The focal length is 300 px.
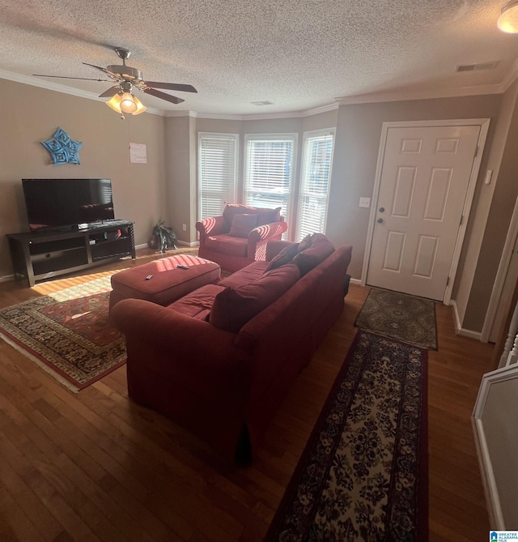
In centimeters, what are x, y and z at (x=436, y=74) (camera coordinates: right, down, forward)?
(167, -185, 283)

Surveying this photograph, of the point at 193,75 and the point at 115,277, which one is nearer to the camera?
the point at 115,277

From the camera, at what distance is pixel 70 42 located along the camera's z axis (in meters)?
2.51

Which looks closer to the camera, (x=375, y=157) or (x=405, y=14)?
(x=405, y=14)

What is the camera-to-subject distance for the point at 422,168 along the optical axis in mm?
3523

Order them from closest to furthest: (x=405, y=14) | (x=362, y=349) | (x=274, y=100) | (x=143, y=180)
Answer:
1. (x=405, y=14)
2. (x=362, y=349)
3. (x=274, y=100)
4. (x=143, y=180)

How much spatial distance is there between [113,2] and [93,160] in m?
3.04

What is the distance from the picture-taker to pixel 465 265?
11.1 ft

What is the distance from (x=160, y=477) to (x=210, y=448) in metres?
0.29

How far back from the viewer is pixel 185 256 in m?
3.39

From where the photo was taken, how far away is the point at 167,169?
5.76 m

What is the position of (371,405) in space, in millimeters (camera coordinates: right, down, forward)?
(754, 897, 2006)

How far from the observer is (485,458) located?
5.21 ft

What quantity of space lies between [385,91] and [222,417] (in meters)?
3.75

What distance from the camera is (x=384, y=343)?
275 cm

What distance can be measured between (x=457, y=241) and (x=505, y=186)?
998 mm

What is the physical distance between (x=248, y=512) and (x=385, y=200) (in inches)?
140

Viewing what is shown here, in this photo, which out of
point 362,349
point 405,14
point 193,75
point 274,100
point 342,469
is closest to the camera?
point 342,469

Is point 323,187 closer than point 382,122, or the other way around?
point 382,122

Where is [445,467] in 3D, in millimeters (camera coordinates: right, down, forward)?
(1003, 1053, 1615)

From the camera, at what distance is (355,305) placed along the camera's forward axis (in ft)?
11.7

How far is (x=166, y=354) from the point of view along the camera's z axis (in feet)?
5.29

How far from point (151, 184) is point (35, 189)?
2.06 metres
